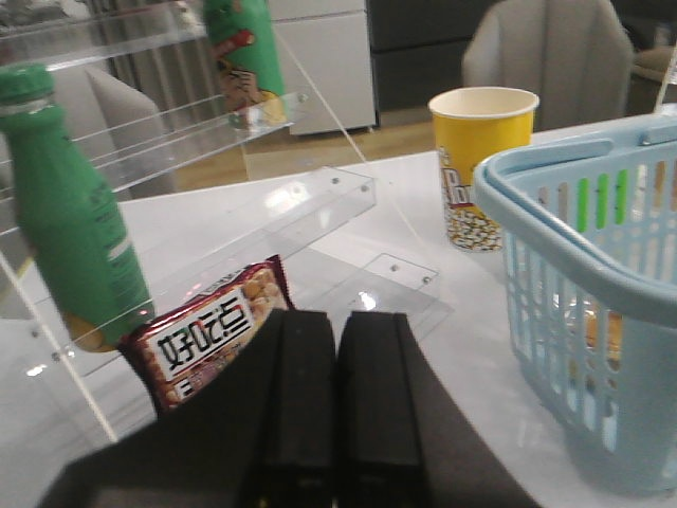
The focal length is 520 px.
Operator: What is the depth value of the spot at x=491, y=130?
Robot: 55.8 cm
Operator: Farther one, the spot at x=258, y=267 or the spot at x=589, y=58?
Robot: the spot at x=589, y=58
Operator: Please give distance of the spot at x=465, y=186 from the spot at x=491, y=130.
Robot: 7.5 cm
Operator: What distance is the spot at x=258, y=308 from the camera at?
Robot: 41.9 cm
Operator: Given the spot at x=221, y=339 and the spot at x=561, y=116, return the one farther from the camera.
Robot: the spot at x=561, y=116
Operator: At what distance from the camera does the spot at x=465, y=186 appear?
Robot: 60.6 cm
